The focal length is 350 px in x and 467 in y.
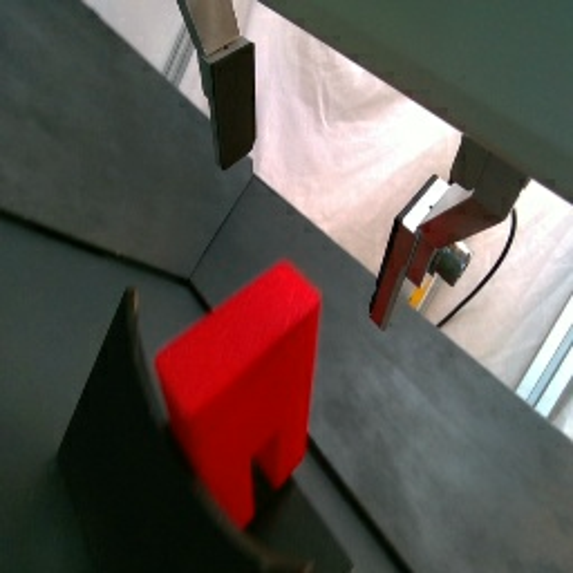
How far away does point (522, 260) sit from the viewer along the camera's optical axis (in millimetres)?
475

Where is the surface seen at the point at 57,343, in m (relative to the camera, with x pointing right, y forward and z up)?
(-0.148, 0.231, -0.027)

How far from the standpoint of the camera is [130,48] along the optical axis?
1.402 ft

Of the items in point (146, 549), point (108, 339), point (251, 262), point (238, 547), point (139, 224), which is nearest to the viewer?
point (238, 547)

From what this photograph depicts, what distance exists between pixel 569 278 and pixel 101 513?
548 millimetres

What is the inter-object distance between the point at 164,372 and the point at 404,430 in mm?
293

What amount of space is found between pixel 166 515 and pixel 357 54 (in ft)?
0.42

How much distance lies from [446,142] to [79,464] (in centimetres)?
57.8

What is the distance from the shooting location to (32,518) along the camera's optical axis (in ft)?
0.48

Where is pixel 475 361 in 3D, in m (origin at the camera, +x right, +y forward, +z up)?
(0.224, 0.399, -0.062)

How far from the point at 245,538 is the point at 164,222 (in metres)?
0.38

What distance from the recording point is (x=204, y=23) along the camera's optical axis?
13.1 centimetres

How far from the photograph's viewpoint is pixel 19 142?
1.021 feet

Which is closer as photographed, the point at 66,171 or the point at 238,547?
the point at 238,547

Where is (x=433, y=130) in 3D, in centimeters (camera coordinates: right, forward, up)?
(25.0, 56.9, 19.4)

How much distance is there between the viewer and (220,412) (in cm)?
12.3

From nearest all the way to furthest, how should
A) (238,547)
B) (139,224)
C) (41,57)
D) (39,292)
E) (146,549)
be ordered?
(238,547) → (146,549) → (39,292) → (41,57) → (139,224)

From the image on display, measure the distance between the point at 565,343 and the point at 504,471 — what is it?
171mm

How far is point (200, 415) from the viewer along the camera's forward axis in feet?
0.38

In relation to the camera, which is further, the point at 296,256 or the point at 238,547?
the point at 296,256

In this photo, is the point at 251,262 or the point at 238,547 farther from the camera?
the point at 251,262

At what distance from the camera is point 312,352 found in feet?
0.51

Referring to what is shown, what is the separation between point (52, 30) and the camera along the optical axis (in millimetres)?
349
